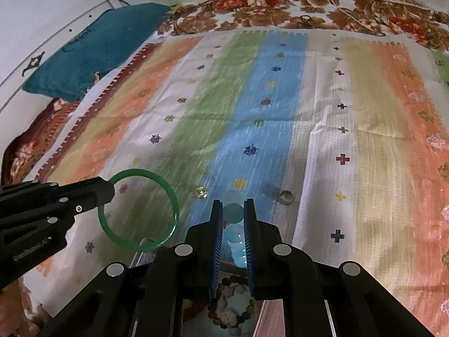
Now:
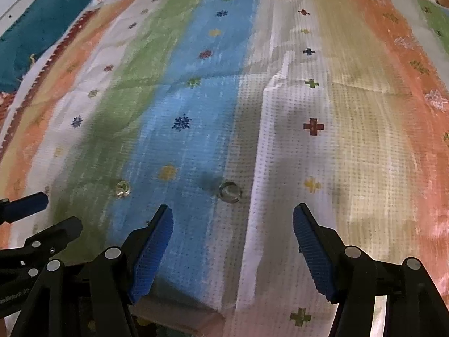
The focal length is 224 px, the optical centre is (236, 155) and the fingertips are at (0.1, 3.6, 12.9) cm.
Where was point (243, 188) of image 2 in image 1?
[295, 196]
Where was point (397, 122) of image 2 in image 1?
[402, 158]
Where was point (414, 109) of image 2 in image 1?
[416, 149]
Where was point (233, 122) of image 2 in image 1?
[288, 154]
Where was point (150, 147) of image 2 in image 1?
[224, 166]
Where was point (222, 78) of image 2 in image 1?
[280, 122]
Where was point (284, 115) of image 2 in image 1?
[323, 151]
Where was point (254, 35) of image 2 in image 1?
[302, 90]
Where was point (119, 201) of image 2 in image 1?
[198, 201]
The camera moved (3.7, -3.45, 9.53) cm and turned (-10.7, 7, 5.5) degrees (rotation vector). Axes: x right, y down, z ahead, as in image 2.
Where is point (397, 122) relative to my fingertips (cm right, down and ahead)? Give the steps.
In image 1: (402, 158)
Lens distortion: too large to triangulate
Estimated depth ≈ 19.6 cm
Right of the camera ≈ 17.5 cm
Down from the camera ≈ -3.6 cm
Offset = (right, down, depth) − fingertips = (17.5, -3.6, 19.6) − (0.1, 3.6, 12.9) = (17.4, -7.2, 6.7) cm
Between the fingers? no
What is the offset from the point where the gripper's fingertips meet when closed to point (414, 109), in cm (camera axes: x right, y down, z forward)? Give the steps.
In image 1: (416, 149)
Lens distortion: too large to triangulate
Estimated depth ≈ 20.0 cm
Right of the camera ≈ 21.3 cm
Down from the camera ≈ -5.5 cm
Offset = (right, down, depth) − fingertips = (21.3, -5.5, 20.0) − (0.1, 3.6, 12.9) = (21.2, -9.1, 7.1) cm
Between the fingers? no
